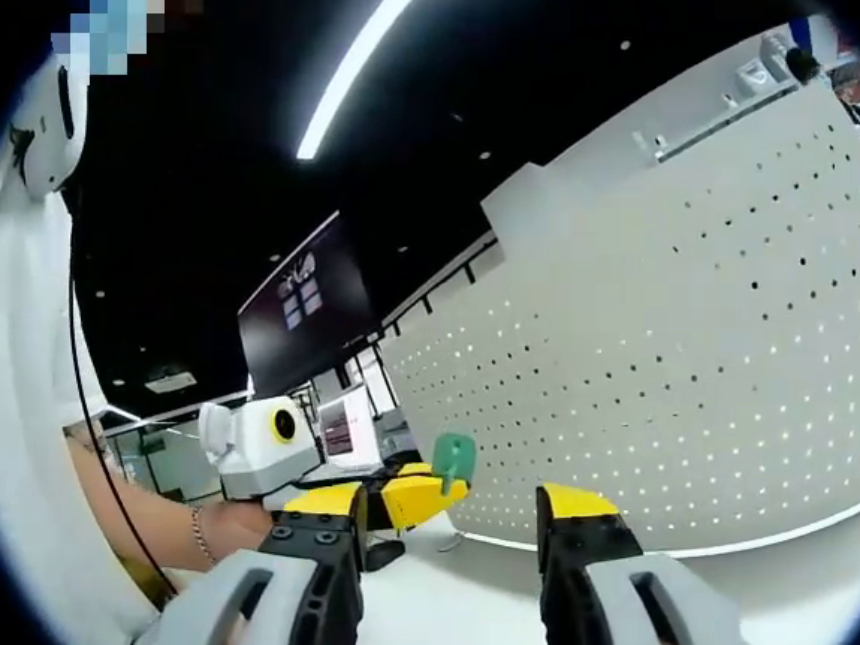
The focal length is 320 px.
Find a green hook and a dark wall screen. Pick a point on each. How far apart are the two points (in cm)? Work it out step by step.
Green hook: pixel (455, 455), depth ~ 17.5 cm
Dark wall screen: pixel (308, 309), depth ~ 78.6 cm
Offset in the image plane ~ 39.9 cm
Depth offset = 78.6 - 17.5 = 61.1 cm
Total distance = sqrt(offset in the image plane**2 + depth offset**2) = sqrt(39.9**2 + 61.1**2) = 73.0 cm
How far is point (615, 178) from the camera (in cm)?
220.6
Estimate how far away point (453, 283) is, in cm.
432.9
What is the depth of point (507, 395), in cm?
35.7
